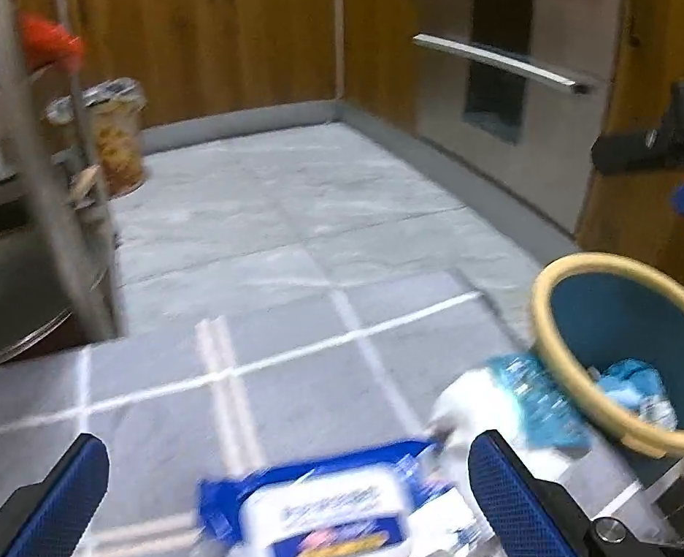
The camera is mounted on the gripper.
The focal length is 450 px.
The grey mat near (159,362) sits 36.1 centimetres from the camera.
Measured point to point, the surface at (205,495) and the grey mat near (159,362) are 15.0 centimetres apart.
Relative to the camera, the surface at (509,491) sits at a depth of 8.8 centimetres.
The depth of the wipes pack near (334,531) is 22.7 centimetres.
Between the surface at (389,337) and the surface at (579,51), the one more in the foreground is the surface at (389,337).
